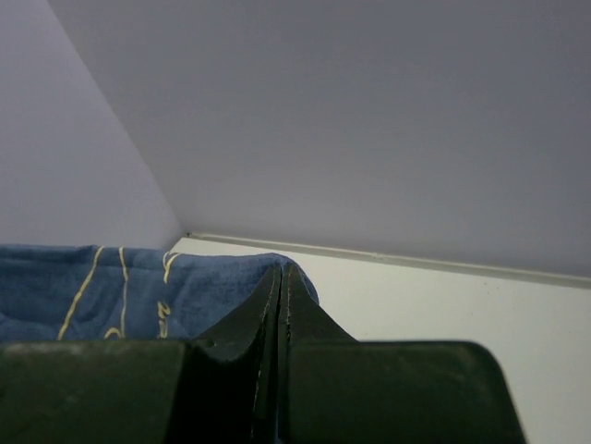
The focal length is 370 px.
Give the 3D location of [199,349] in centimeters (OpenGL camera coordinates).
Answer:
(-1.0, -1.3, -3.7)

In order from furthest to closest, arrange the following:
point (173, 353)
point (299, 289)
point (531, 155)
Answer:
point (531, 155) → point (299, 289) → point (173, 353)

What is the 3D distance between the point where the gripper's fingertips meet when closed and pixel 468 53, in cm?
52.7

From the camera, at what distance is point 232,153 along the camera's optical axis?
0.845 m

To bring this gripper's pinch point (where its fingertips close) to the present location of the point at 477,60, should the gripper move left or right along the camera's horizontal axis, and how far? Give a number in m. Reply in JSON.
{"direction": "right", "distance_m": 0.268}

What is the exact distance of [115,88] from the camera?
2.803 ft

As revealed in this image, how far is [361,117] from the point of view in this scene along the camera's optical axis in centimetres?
66.0

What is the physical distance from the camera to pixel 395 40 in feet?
1.806

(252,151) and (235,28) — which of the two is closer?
(235,28)

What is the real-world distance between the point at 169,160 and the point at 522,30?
0.793 metres

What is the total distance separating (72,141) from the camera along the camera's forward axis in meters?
0.851

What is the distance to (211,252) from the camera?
1038 millimetres

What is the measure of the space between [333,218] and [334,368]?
2.724ft

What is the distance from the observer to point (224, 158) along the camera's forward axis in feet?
2.841

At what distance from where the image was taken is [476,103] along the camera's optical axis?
0.567 meters

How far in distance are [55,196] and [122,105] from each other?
26.5 cm

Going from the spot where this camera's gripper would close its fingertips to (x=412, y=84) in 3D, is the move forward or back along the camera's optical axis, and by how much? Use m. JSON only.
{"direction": "forward", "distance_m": 0.437}

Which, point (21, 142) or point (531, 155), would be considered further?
point (21, 142)

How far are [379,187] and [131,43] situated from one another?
594 mm

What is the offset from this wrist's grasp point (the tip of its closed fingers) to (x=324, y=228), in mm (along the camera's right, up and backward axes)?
(71, 12, -740)

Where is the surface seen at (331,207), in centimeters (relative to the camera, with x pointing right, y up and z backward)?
(7.9, 3.9, -83.6)

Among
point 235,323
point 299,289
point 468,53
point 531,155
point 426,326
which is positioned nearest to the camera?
point 235,323

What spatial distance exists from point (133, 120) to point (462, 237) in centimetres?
81.6

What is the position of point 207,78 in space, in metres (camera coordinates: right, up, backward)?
(-0.181, 0.295, -0.732)

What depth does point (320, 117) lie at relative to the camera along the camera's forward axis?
0.692 metres

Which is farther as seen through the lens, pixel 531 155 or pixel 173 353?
pixel 531 155

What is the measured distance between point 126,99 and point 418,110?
0.673 meters
